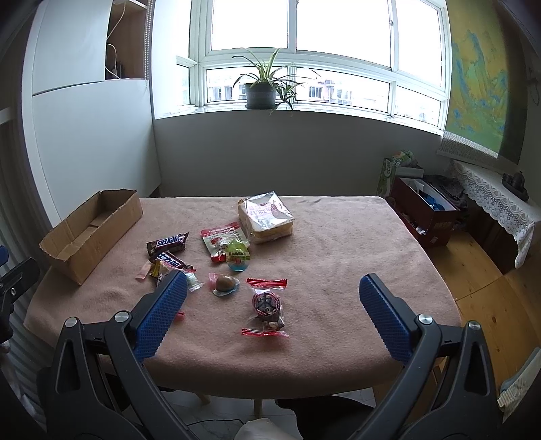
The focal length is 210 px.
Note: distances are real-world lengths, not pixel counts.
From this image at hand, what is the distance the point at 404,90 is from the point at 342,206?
5.767ft

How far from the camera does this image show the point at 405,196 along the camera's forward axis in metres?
0.780

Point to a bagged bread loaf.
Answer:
(265, 216)

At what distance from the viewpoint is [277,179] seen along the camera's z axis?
3.186 feet

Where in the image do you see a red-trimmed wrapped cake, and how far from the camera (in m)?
(266,308), 0.233 m

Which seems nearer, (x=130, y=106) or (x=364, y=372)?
(x=364, y=372)

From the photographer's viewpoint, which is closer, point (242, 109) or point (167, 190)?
point (242, 109)

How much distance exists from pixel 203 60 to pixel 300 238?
1.576 metres

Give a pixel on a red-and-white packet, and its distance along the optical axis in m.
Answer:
(221,240), 0.362 m

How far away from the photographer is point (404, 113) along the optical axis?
148.9 cm

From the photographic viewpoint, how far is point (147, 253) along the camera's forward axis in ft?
1.114

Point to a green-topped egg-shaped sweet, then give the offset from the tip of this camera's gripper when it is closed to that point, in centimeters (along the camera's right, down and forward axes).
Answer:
[238, 259], offset (-5.3, 3.5, 18.9)

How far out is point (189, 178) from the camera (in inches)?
37.45

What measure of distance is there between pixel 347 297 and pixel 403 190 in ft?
2.419

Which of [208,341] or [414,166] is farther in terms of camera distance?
[414,166]

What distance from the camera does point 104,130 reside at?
479 millimetres

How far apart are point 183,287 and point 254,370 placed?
0.164 m

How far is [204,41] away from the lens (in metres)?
1.127

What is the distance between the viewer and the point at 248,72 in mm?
1348

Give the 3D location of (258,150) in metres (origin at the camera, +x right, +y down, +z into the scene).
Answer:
(-0.057, -0.281, 0.898)

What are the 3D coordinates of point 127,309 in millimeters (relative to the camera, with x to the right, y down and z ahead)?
(-215, 143, 231)
